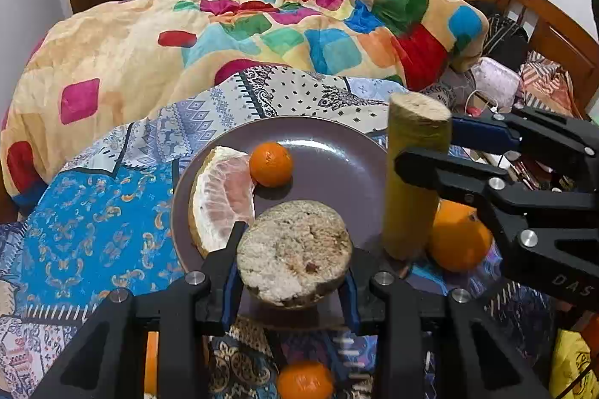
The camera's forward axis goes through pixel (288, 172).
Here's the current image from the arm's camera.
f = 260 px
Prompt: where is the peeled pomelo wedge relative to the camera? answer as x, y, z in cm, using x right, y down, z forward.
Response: (-5.0, 2.5, 19.0)

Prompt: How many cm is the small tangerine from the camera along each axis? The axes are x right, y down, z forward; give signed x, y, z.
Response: (-1.5, 0.1, 20.7)

